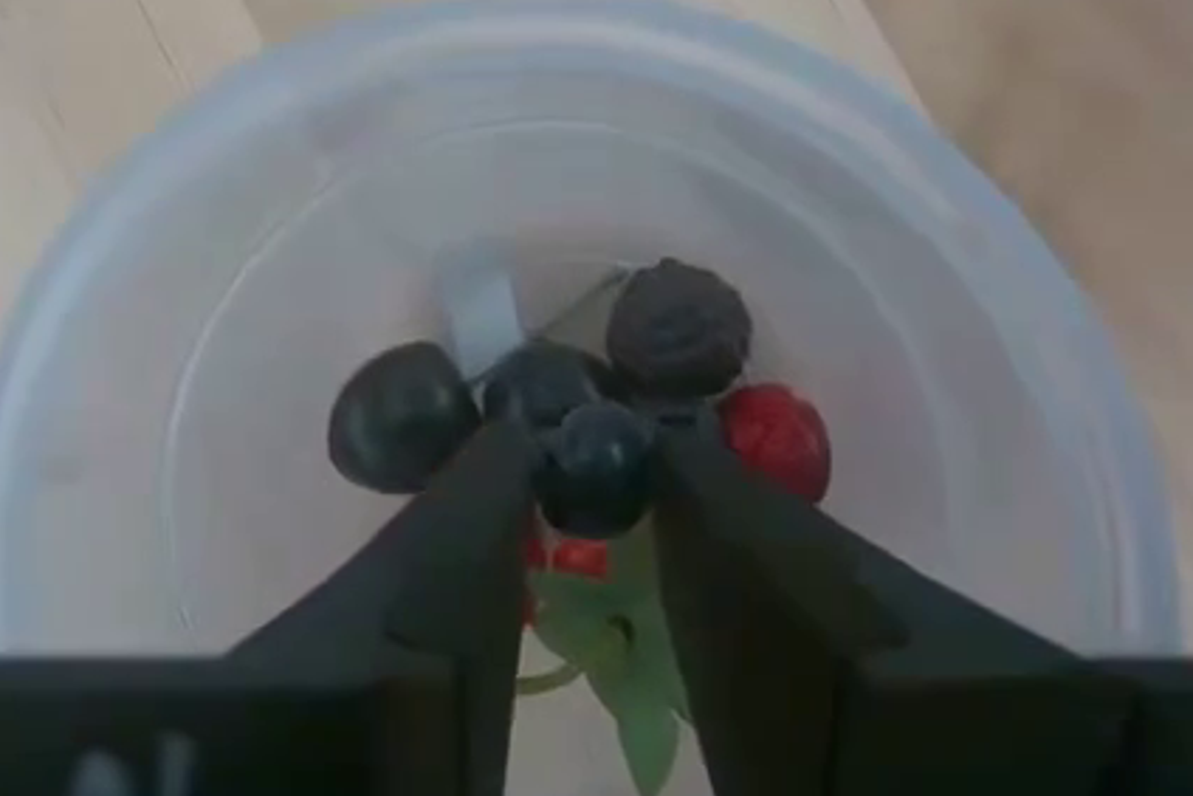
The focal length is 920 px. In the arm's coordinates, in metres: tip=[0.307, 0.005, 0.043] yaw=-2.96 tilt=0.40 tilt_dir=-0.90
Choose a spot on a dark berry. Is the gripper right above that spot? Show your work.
Dark berry: pixel (596, 472)
Going straight down, the gripper lands at: (607, 475)
Offset right in the image ≈ -0.001 m
Offset up in the image ≈ 0.001 m
Image right, in the arm's axes = (cos(yaw), sin(yaw)) = (cos(-2.96), sin(-2.96)) = (-0.984, -0.181)
Image up, in the arm's axes = (-sin(yaw), cos(yaw)) = (0.181, -0.984)
Move = offset right × image right + offset up × image up = -0.001 × (-0.984, -0.181) + 0.001 × (0.181, -0.984) = (0.001, -0.001) m
New position = tip + move = (0.307, 0.005) + (0.001, -0.001) = (0.308, 0.004) m
Length of the move = √(0.001² + (-0.001)²) = 0.001 m
Lined up (within 0.02 m)? 0.001 < 0.02, so yes
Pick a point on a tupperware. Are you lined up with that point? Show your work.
Tupperware: pixel (291, 297)
Going straight down, the gripper lands at: (607, 475)
Offset right in the image ≈ -0.062 m
Offset up in the image ≈ 0.022 m
Image right, in the arm's axes = (cos(yaw), sin(yaw)) = (cos(-2.96), sin(-2.96)) = (-0.984, -0.181)
Image up, in the arm's axes = (-sin(yaw), cos(yaw)) = (0.181, -0.984)
Move = offset right × image right + offset up × image up = -0.062 × (-0.984, -0.181) + 0.022 × (0.181, -0.984) = (0.065, -0.010) m
New position = tip + move = (0.307, 0.005) + (0.065, -0.010) = (0.372, -0.005) m
Length of the move = √(0.065² + (-0.010)²) = 0.066 m
Lined up (within 0.02 m)? 0.066 ≥ 0.02, so no
